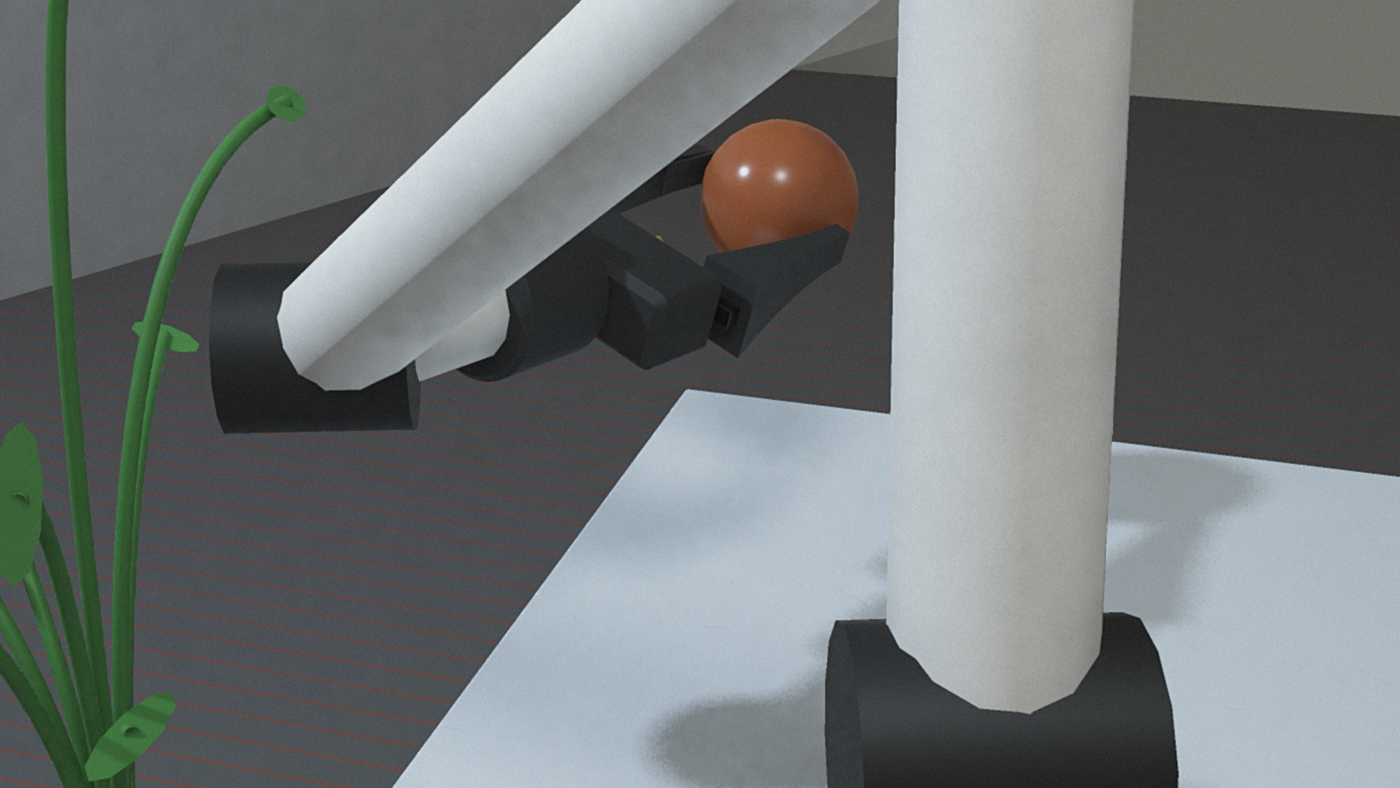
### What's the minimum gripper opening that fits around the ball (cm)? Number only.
6.8

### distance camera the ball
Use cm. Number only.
80.1

